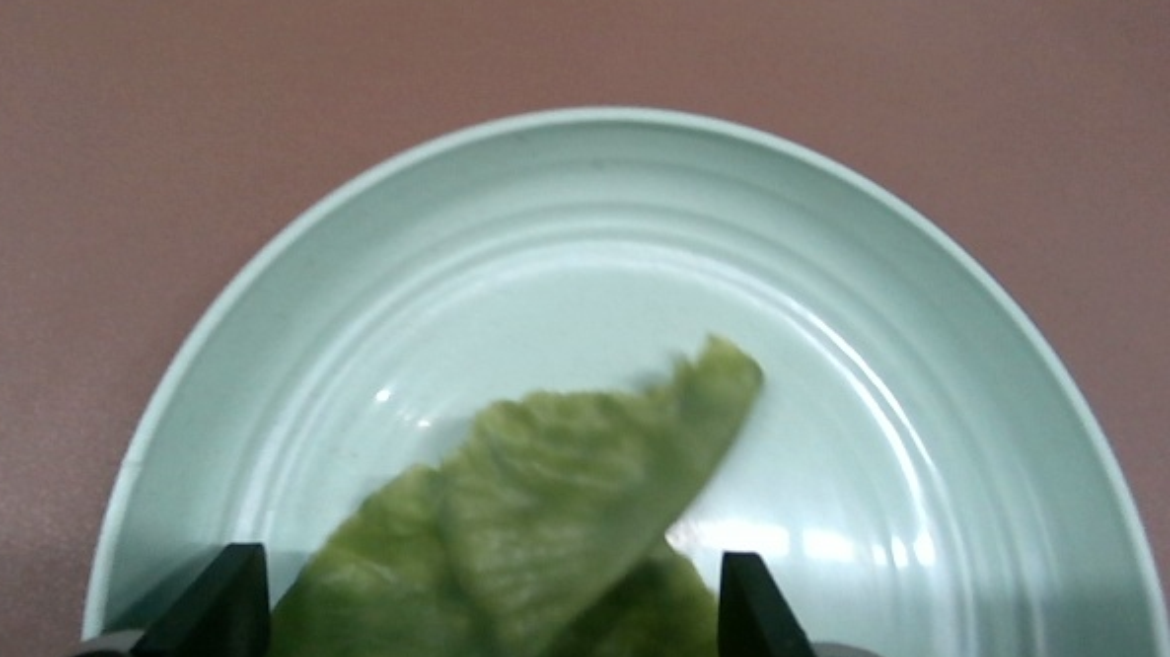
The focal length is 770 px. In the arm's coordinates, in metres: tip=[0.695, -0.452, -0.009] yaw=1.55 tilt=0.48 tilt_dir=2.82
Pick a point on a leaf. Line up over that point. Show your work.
Leaf: at (539, 588)
Where the gripper would land: (496, 587)
Offset right in the picture ~ 0.007 m
Offset up in the picture ~ 0.000 m
Picture right, in the arm's axes = (cos(yaw), sin(yaw)) = (cos(1.55), sin(1.55)) = (0.021, 1.000)
Picture up, in the arm's axes = (-sin(yaw), cos(yaw)) = (-1.000, 0.021)
Move = offset right * picture right + offset up * picture up = 0.007 * (0.021, 1.000) + 0.000 * (-1.000, 0.021) = (0.000, 0.007) m
Goal = tip + move = (0.695, -0.452) + (0.000, 0.007) = (0.695, -0.445) m
Length of the move = sqrt(0.000**2 + 0.007**2) = 0.007 m
Lined up before moving (within 0.02 m)? 0.007 < 0.02, so yes
